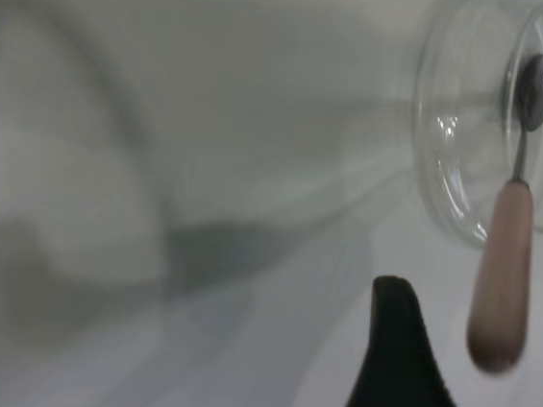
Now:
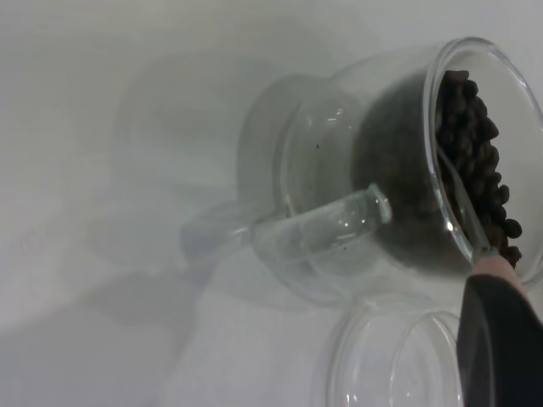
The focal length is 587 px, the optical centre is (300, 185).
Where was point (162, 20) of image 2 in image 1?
out of view
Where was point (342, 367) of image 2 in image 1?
[440, 66]
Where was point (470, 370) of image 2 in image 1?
on the gripper
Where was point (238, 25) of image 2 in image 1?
out of view
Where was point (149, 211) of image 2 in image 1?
out of view
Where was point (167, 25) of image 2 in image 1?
out of view
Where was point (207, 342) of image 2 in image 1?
out of view
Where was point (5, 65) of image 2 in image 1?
out of view
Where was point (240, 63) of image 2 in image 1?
out of view
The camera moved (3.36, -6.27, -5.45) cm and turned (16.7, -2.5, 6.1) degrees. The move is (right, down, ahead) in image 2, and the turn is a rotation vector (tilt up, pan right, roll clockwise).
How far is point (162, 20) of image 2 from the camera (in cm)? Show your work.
In image 1: out of view, so can't triangulate
Estimated depth ≈ 21.7 cm
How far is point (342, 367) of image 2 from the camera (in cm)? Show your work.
In image 1: (440, 66)
Lens distortion: small
Without the rotation = (440, 66) rotated by (-16.7, 2.5, -6.1) degrees = (460, 223)
Disparity in y = 223 - 367 = -144 px
Pixels from centre = 223 - 185 = 38 px
Depth = (focal length × move down - pixels from centre × move ahead) / disparity = (587 × (-6.27) - 38 × (-5.45)) / (-144) = (-3680.49 - (-207.1)) / (-144) = -3473.39 / (-144) = 24.1 cm
